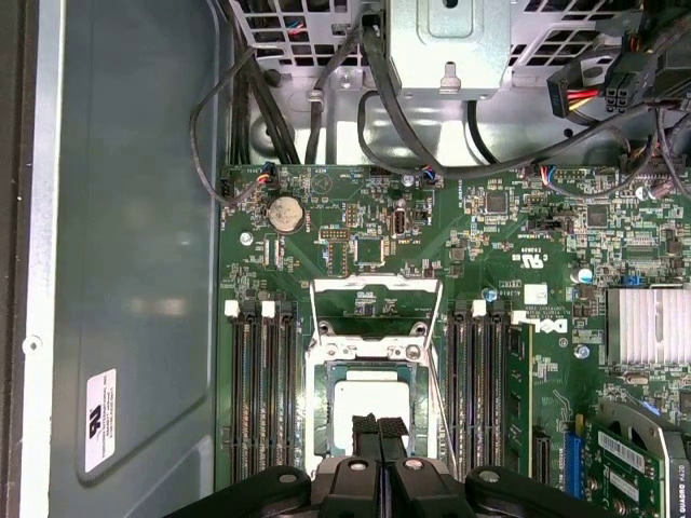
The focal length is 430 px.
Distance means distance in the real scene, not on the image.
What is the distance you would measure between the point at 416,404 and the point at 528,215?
12.7 centimetres

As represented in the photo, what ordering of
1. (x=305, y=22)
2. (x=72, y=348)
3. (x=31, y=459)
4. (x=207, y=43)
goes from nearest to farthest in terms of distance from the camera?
(x=31, y=459) < (x=72, y=348) < (x=305, y=22) < (x=207, y=43)

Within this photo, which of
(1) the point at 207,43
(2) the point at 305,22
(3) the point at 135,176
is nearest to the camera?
(3) the point at 135,176

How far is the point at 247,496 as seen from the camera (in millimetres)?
93

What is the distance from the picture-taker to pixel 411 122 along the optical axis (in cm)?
26.5

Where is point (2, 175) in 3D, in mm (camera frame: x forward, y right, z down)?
(103, -84, -22)

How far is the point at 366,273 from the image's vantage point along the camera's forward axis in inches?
9.75

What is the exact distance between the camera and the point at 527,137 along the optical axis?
10.31 inches

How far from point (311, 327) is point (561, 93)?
0.18 meters

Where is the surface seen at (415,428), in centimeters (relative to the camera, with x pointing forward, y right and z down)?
(24.2, 4.0, 9.4)

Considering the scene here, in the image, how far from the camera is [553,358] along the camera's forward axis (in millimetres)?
244

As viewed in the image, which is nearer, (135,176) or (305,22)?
(135,176)

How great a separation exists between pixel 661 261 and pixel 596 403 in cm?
9.0

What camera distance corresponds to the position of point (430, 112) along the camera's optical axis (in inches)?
10.43

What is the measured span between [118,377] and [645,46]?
0.24 meters

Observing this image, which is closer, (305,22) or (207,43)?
(305,22)

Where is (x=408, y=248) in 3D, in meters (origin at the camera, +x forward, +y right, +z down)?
(0.249, 0.037, -0.009)

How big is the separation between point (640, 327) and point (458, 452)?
0.404 ft

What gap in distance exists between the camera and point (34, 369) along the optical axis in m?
0.10

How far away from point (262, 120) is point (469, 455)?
0.777ft

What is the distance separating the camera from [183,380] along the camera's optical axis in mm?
209

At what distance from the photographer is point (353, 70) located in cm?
26.2

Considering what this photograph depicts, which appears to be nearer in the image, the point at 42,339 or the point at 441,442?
the point at 42,339
